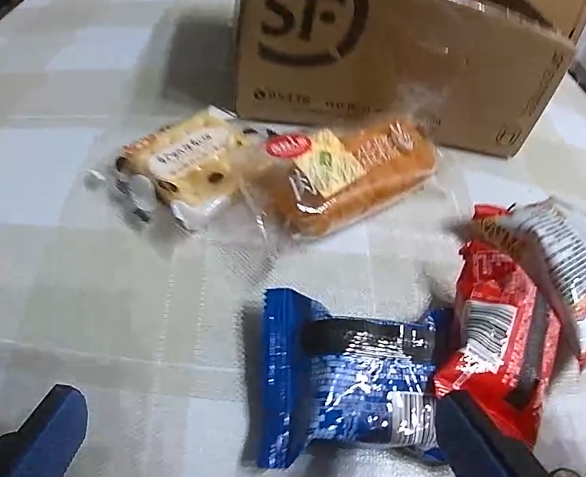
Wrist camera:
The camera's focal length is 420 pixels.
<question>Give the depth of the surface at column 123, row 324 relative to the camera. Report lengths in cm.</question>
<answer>17.3 cm from the camera.</answer>
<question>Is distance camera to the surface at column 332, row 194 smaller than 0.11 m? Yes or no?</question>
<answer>no</answer>
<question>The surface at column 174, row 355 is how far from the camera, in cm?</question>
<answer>That's 16.9 cm.</answer>
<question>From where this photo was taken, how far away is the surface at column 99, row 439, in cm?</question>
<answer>Looks like 13.9 cm.</answer>
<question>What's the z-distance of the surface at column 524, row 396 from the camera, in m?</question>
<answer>About 0.142 m from the camera.</answer>
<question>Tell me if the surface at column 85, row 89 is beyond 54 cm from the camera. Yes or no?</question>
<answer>no</answer>
